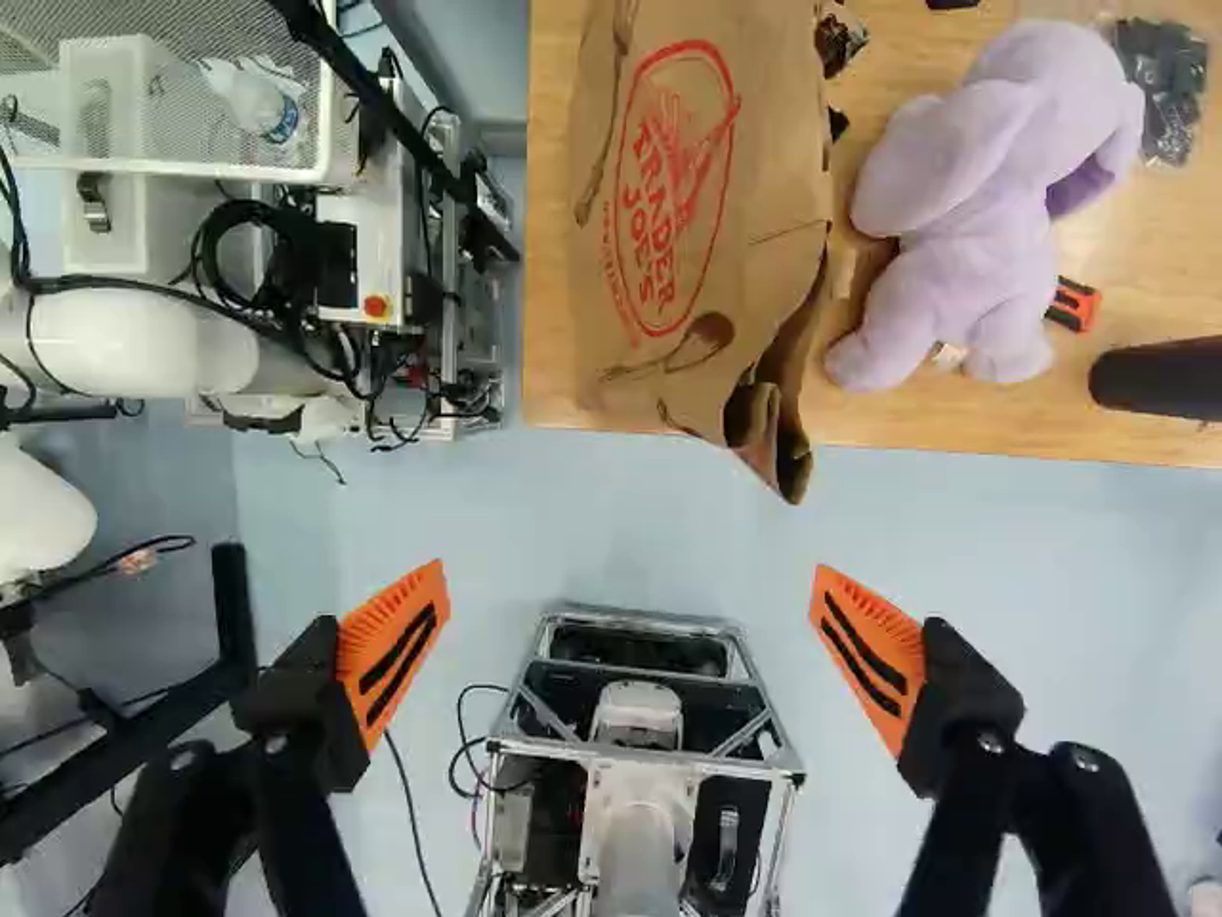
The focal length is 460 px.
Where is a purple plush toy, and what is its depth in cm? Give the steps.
Pixel: (965, 191)
Edge pixels: (863, 165), (1054, 244)
Span in the image = sqrt((1054 - 863)**2 + (244 - 165)**2) = 207 px
Actual span ~ 17.5 cm
Depth = focal length * actual span / span in the image = 460 * 17.5 / 207 = 38.9 cm
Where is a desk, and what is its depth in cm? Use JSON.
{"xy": [552, 191], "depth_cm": 49.2}
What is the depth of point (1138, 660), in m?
1.333
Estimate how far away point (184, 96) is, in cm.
58.5
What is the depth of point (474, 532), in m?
1.289
